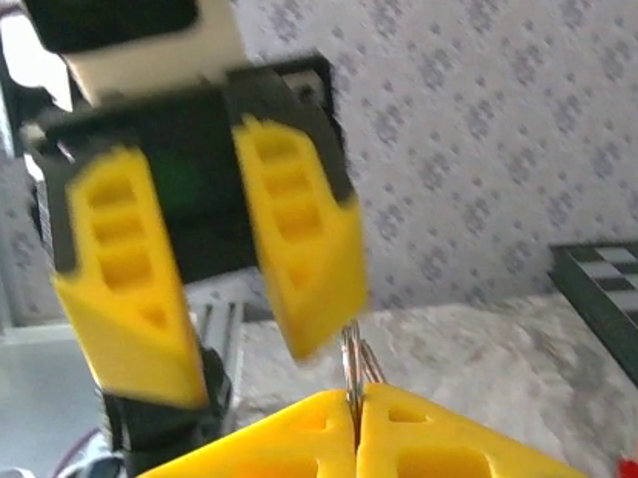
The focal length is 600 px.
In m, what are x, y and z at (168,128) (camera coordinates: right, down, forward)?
(-0.044, -0.032, 0.174)

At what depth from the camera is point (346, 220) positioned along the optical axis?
0.480 feet

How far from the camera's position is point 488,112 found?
73.2 cm

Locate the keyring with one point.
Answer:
[358, 361]

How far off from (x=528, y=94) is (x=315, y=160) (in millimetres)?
646

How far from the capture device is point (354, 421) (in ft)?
0.268

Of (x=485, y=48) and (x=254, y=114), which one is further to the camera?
(x=485, y=48)

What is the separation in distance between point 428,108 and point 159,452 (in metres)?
0.487

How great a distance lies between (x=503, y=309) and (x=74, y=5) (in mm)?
681

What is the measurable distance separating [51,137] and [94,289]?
56 mm

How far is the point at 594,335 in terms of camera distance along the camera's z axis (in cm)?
67.9

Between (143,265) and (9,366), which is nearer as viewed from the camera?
(143,265)

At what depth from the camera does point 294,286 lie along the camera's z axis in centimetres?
13.4

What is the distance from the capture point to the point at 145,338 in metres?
0.127

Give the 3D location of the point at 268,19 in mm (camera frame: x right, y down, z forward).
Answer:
(-58, -252, 673)

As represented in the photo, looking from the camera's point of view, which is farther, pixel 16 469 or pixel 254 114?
pixel 16 469

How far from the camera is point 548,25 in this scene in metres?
0.695

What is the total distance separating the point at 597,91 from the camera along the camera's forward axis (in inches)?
28.77
